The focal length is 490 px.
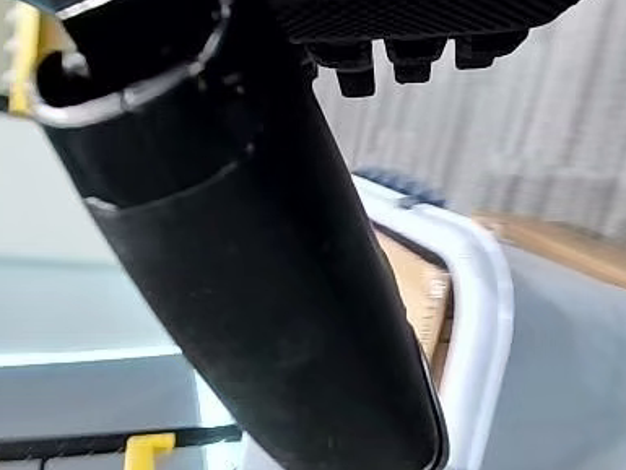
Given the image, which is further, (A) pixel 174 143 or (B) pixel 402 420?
(B) pixel 402 420

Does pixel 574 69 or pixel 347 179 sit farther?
pixel 574 69

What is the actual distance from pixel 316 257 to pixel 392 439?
40mm

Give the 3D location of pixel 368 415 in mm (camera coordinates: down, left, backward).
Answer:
(30, -9, -82)

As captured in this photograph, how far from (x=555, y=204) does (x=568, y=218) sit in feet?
0.12

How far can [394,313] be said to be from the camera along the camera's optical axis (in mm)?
82

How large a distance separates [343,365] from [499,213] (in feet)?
2.80

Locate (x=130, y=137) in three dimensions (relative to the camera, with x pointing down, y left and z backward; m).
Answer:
(-0.011, 0.020, -0.056)

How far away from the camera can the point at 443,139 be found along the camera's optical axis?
1045mm

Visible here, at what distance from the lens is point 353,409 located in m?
0.08

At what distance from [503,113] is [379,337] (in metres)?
0.92

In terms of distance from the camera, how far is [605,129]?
68.3 cm

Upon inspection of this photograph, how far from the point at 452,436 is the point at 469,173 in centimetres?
73.6

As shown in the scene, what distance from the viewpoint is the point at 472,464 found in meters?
0.32

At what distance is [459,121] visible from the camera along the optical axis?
1.00 metres

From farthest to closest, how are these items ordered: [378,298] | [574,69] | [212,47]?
1. [574,69]
2. [378,298]
3. [212,47]

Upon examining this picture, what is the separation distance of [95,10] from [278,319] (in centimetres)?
4.3

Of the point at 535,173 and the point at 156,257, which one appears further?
the point at 535,173

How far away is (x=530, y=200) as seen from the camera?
0.81 meters

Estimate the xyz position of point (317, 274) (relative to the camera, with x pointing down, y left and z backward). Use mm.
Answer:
(5, -1, -69)

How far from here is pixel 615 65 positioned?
0.68 meters

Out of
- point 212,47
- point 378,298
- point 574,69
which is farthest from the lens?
point 574,69

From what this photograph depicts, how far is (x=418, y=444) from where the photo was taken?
0.297 feet
